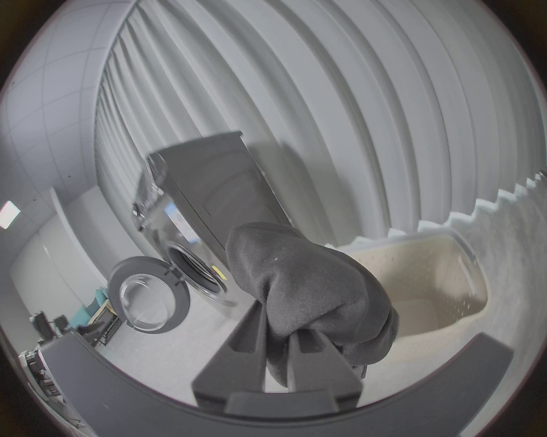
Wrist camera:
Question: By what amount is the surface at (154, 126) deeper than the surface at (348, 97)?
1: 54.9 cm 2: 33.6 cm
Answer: 2

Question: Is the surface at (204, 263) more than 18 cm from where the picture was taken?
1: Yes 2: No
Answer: 1

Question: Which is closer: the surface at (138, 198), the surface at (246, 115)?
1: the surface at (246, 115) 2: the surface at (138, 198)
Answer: 2

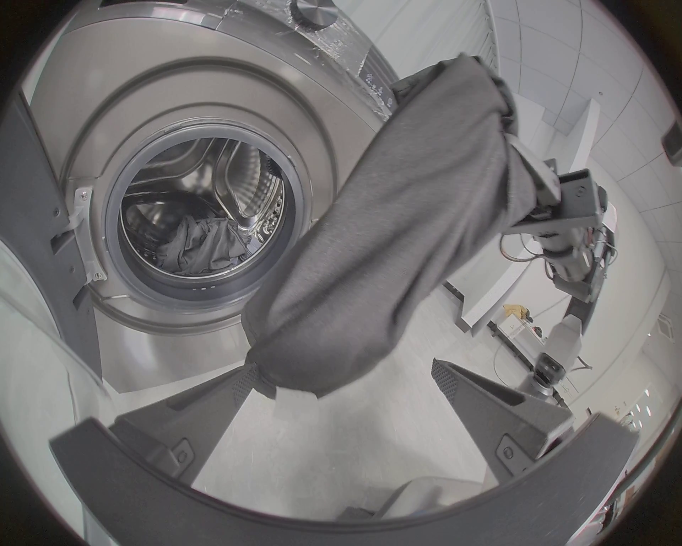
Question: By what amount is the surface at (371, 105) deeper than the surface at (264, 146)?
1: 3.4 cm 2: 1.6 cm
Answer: 1

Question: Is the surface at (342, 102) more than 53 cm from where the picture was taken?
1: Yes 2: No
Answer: 2

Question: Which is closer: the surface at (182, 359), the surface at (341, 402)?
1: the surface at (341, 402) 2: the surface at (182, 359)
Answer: 2

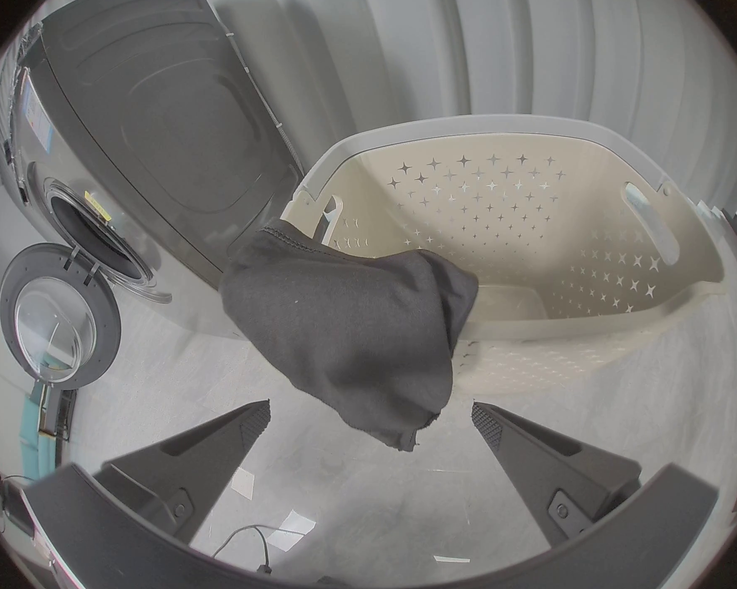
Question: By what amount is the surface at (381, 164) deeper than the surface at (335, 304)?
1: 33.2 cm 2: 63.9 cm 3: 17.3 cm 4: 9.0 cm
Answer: 3

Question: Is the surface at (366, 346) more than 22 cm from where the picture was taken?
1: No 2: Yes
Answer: 1

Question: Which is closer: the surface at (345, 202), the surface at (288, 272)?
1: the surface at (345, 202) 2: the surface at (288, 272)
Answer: 2

